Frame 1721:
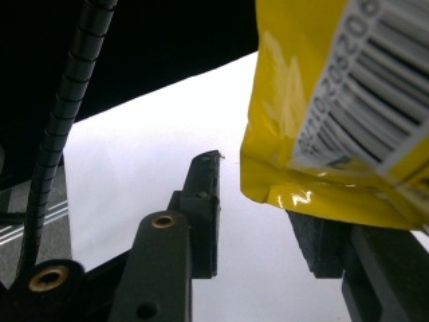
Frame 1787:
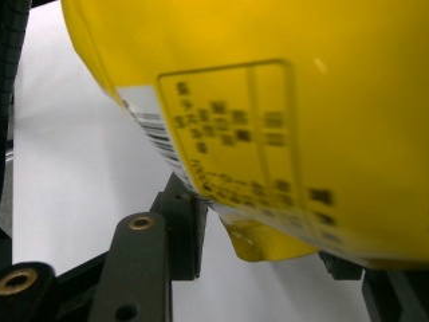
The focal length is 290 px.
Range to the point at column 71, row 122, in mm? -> 211 mm
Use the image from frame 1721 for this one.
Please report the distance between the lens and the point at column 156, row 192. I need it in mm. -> 268 mm
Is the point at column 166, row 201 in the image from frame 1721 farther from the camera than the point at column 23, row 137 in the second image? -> yep
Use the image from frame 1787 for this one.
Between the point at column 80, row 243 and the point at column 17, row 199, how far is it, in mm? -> 57 mm
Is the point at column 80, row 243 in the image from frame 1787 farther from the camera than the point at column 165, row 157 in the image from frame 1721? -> nope
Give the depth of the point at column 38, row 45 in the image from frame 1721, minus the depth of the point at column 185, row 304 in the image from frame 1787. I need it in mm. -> 631 mm
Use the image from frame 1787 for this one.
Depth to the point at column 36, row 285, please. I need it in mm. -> 56 mm
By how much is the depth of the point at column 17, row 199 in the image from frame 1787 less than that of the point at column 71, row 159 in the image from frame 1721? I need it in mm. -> 150 mm
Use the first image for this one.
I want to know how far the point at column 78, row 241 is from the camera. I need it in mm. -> 251 mm
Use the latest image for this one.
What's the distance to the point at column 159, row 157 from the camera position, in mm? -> 179 mm
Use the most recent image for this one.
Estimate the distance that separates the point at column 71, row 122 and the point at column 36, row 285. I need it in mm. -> 177 mm
